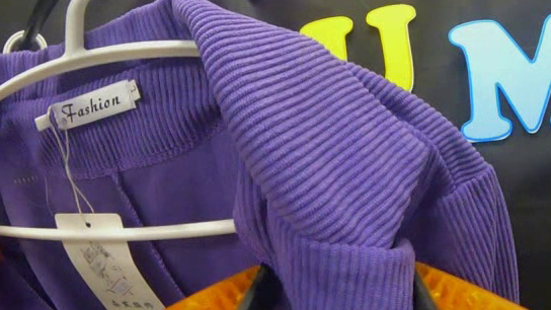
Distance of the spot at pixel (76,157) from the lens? 137 mm.
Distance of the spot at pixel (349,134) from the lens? 102 mm.
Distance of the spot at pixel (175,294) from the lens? 157 mm.
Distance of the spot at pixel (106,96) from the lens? 127 mm.
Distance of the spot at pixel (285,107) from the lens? 97 mm.
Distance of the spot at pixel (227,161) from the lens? 136 mm.
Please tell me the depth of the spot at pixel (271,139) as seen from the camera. 94 mm.
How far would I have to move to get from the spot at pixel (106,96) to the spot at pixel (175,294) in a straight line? 117 mm.
